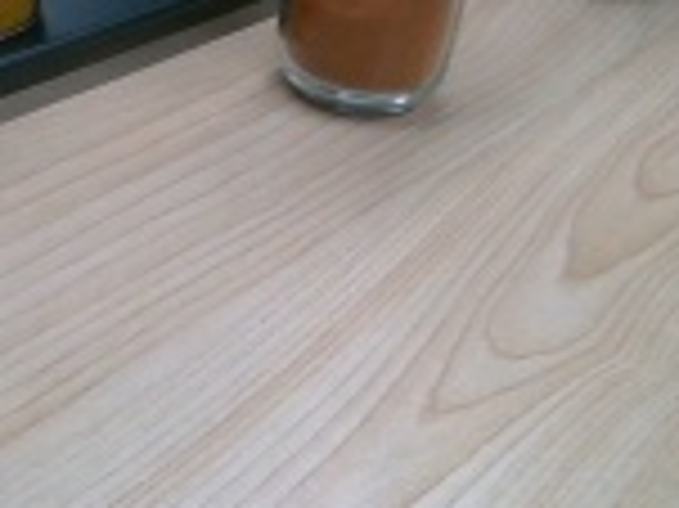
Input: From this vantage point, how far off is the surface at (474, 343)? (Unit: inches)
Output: about 10.3 in
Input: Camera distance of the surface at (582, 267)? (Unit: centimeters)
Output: about 29.8 cm
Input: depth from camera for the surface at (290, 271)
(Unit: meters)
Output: about 0.272 m
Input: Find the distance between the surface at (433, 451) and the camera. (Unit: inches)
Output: about 9.0 in
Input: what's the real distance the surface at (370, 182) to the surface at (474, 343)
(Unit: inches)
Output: about 2.9 in
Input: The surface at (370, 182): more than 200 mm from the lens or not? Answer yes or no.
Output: yes
